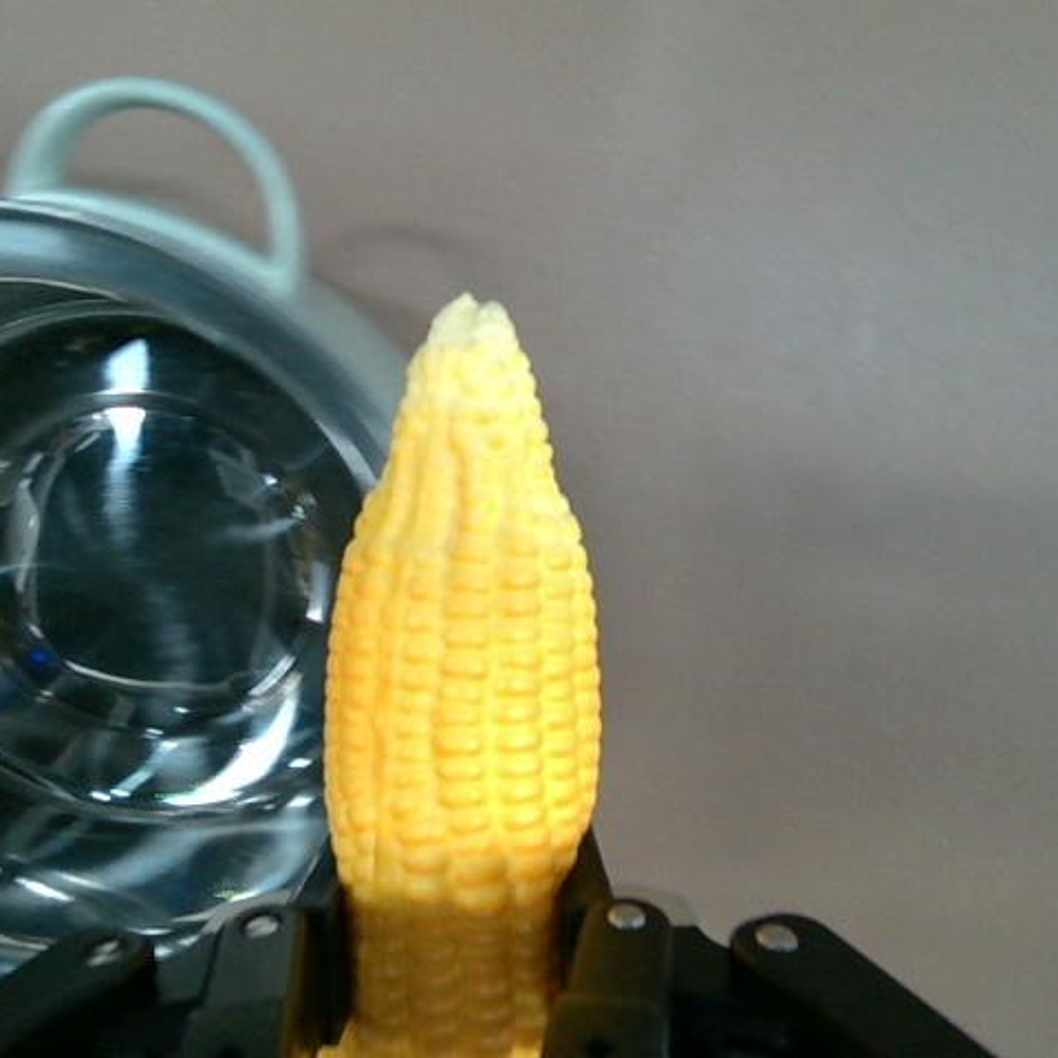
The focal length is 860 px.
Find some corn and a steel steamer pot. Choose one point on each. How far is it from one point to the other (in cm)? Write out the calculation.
Corn: pixel (463, 666), depth ~ 12.1 cm
Steel steamer pot: pixel (102, 419), depth ~ 30.8 cm
Offset across the image ~ 15.6 cm
Depth offset = 30.8 - 12.1 = 18.7 cm
Total distance = sqrt(offset across the image**2 + depth offset**2) = sqrt(15.6**2 + 18.7**2) = 24.4 cm
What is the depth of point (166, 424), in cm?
31.0
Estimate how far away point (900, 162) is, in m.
0.338
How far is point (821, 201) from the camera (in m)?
0.340
